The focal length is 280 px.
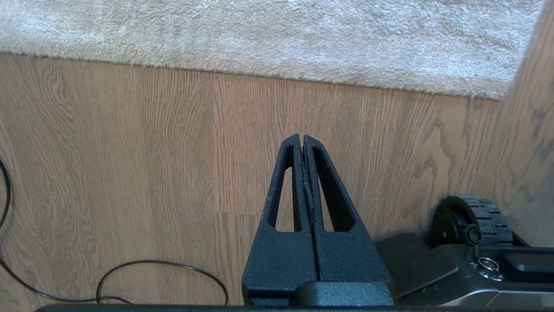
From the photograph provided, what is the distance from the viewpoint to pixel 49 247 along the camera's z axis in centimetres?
64.3

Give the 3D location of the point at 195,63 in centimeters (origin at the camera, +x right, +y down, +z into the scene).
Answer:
(-13.1, -15.7, 45.2)

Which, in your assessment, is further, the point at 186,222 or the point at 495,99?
the point at 186,222

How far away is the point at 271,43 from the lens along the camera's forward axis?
1.432 feet

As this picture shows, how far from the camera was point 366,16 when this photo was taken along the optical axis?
417 mm

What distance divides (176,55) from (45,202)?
0.45m

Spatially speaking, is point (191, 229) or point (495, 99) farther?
point (191, 229)

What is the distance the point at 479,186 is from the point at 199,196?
55.0cm

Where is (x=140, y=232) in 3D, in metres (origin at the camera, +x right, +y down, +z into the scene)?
(-0.295, 0.154, 0.609)

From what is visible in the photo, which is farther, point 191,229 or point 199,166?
point 191,229

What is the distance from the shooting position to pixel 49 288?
2.274 feet

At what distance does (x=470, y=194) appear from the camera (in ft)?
1.79

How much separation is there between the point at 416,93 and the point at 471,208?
0.21 meters

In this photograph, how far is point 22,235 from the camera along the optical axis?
63.4cm

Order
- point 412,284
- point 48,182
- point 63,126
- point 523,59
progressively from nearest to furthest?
point 412,284, point 523,59, point 63,126, point 48,182

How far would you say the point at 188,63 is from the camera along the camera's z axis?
0.45 metres

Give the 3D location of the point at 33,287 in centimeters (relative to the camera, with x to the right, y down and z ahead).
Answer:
(-60.6, 31.7, 69.7)

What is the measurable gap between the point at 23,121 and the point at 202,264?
17.64 inches

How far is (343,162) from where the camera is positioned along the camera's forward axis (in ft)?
1.72

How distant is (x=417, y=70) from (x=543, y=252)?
306 mm

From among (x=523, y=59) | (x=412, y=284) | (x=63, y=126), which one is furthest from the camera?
(x=63, y=126)

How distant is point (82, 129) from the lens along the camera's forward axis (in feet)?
1.70

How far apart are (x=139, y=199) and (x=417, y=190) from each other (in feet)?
1.83
